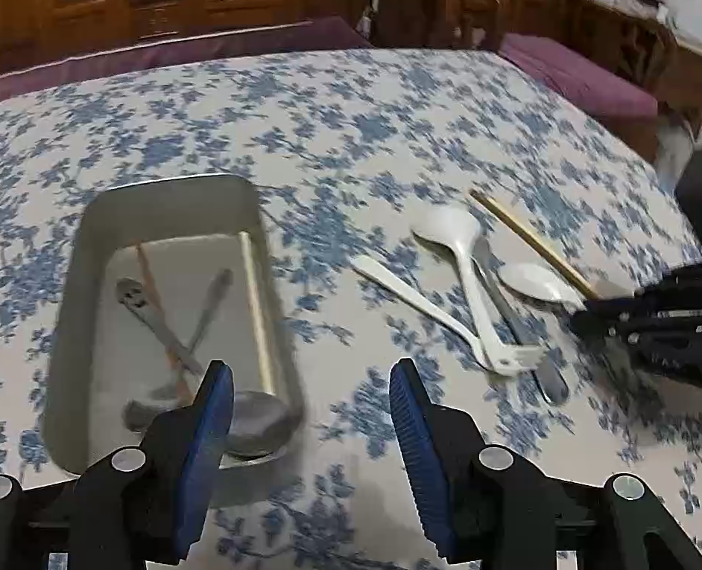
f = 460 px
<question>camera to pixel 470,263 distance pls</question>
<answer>Roughly 32.5 centimetres</answer>
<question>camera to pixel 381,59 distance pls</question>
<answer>Roughly 67.0 centimetres</answer>
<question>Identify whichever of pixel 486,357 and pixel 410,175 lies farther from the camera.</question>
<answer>Pixel 410,175</answer>
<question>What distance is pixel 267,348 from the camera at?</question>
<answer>Roughly 27.3 centimetres</answer>
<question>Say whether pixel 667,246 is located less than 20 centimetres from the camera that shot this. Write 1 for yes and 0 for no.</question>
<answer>0</answer>
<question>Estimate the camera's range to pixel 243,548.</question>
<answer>Roughly 19.0 centimetres</answer>
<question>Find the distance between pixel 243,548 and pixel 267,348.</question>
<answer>Roughly 12.2 centimetres</answer>
